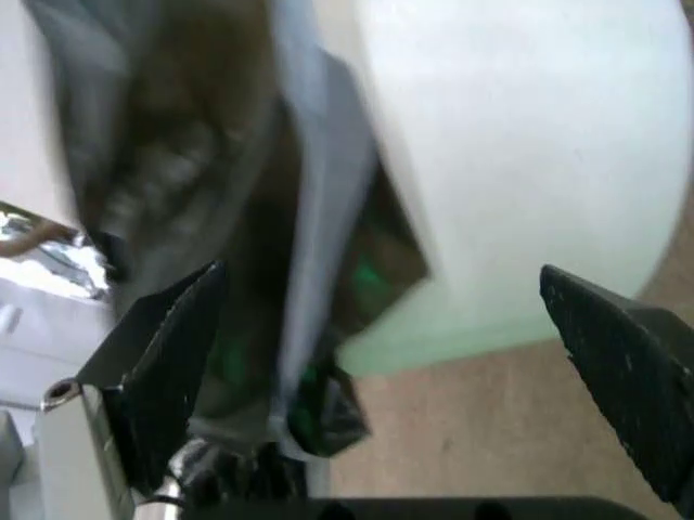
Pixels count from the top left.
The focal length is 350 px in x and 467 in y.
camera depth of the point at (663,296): 0.37 meters
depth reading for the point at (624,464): 0.36 meters
